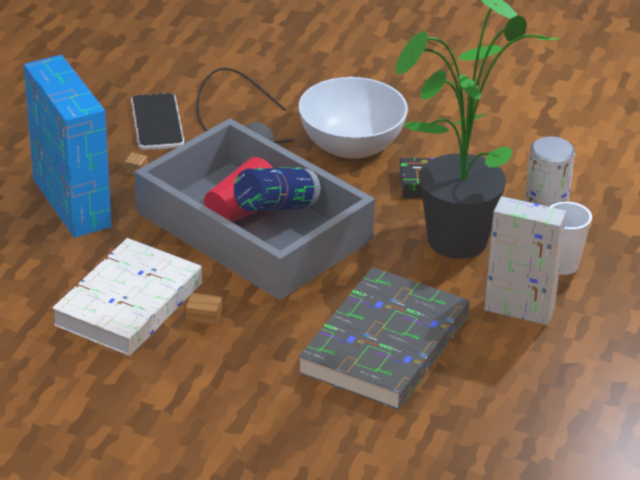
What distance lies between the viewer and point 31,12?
340.0cm

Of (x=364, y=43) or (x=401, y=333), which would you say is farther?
(x=364, y=43)

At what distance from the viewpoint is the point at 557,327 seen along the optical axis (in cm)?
275.2

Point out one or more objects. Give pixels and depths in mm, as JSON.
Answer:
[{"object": "bowl", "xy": [352, 116], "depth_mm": 3136}, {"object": "can", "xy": [549, 171], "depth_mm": 2878}]

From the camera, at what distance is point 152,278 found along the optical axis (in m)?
2.770

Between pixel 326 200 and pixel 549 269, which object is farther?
pixel 326 200

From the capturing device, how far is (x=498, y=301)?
108.67 inches

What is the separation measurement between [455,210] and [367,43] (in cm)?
62.8

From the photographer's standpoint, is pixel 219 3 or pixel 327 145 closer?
pixel 327 145

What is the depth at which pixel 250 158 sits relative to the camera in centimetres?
294.0

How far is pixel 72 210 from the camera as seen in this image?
9.388 ft

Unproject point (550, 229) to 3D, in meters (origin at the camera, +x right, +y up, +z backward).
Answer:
(0.313, 0.014, -2.657)

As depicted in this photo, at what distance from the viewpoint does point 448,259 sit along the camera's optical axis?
9.418 ft

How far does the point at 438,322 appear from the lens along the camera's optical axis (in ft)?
8.888

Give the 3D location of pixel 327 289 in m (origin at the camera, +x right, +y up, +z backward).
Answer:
(0.011, -0.071, -2.809)

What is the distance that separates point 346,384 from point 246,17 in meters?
0.978

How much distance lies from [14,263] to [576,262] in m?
0.817

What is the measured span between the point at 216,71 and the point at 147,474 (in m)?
0.956
